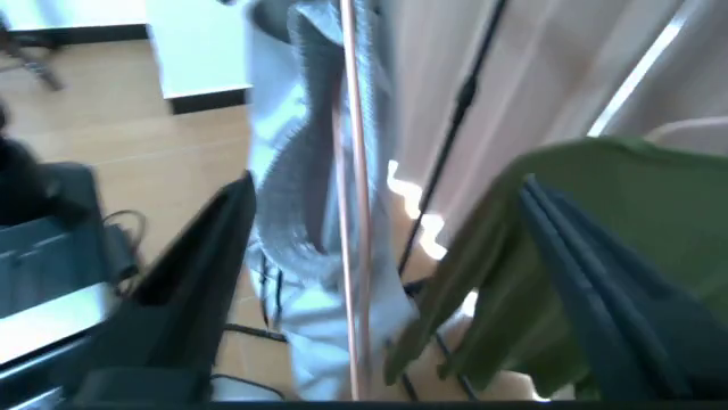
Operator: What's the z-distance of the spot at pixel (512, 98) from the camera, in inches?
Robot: Approximately 34.4 in
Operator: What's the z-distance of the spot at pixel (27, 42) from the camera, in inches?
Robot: Approximately 80.0 in
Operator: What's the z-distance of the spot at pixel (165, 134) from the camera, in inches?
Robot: Approximately 67.8 in
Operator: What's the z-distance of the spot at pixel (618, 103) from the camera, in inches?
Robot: Approximately 26.6 in
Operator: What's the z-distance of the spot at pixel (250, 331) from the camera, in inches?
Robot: Approximately 45.4 in
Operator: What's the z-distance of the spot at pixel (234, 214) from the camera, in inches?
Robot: Approximately 5.0 in
